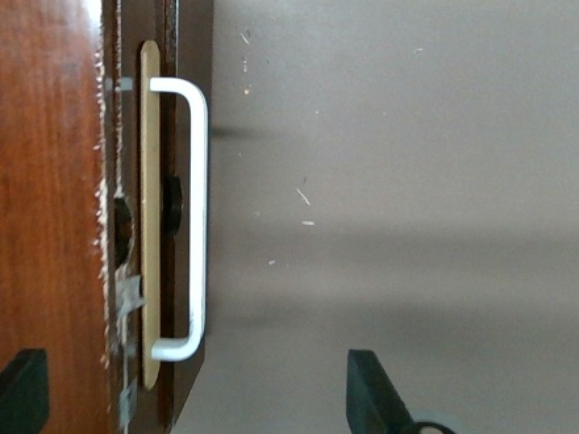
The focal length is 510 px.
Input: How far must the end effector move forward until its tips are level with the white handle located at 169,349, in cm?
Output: Close to 12.7 cm.
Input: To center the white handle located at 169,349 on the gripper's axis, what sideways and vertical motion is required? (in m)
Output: Move the gripper 0.026 m to the left and 0.053 m down.
